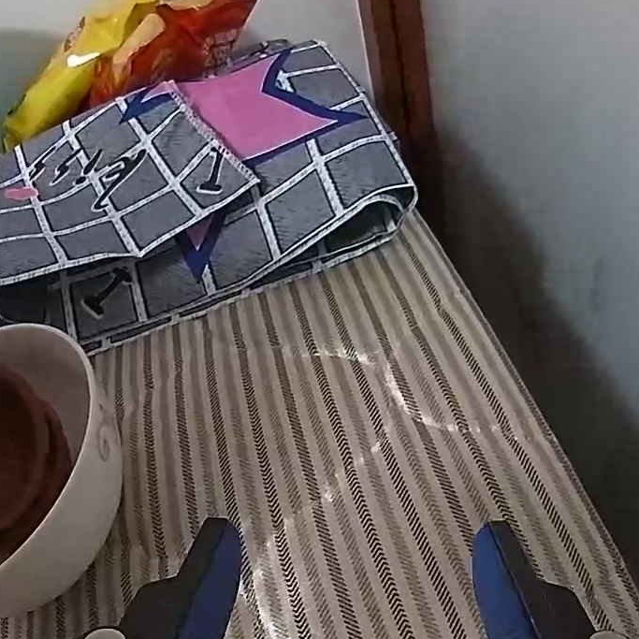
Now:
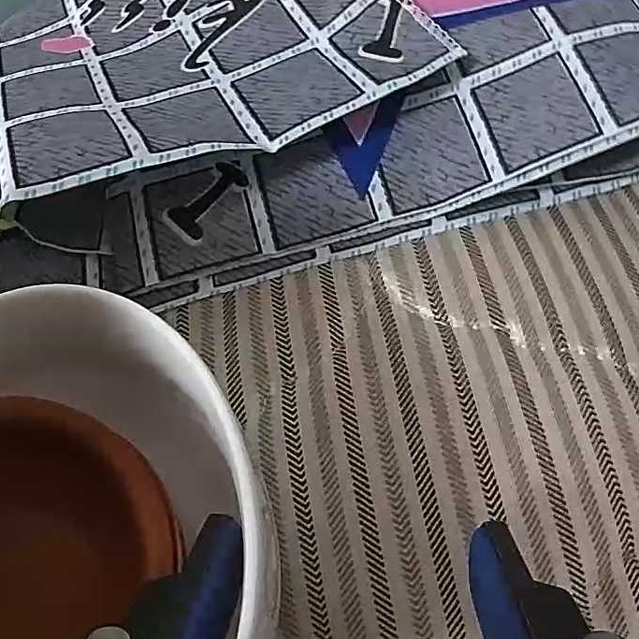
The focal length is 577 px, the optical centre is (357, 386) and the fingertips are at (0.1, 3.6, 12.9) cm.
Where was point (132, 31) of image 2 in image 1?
[62, 184]
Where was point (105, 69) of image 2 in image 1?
[45, 211]
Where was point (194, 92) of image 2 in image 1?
[98, 224]
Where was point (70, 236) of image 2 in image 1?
[27, 316]
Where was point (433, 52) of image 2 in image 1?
[239, 184]
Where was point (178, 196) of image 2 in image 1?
[90, 290]
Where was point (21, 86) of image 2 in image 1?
out of view
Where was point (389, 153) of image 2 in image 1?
[215, 252]
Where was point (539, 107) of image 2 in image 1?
[302, 207]
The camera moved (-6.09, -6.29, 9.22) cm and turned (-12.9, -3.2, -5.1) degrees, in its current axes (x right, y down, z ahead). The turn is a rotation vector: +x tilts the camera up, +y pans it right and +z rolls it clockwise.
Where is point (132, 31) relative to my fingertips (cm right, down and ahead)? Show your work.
Same point in image 1: (62, 184)
Lens distortion: too large to triangulate
Depth ~ 18.8 cm
Right of the camera ~ -9.1 cm
Down from the camera ~ -14.4 cm
From the fingertips = (right, down, depth) - fingertips = (-9.1, -14.4, 18.8) - (0.1, 3.6, 12.9) = (-9.2, -18.0, 5.9) cm
Is that point where the fingertips would close? no
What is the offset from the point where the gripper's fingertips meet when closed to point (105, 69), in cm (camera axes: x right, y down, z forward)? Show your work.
Same point in image 1: (45, 211)
Lens distortion: too large to triangulate
Depth ~ 17.7 cm
Right of the camera ~ -9.4 cm
Down from the camera ~ -11.9 cm
From the fingertips = (right, down, depth) - fingertips = (-9.4, -11.9, 17.7) - (0.1, 3.6, 12.9) = (-9.5, -15.5, 4.8) cm
Is that point where the fingertips would close? no
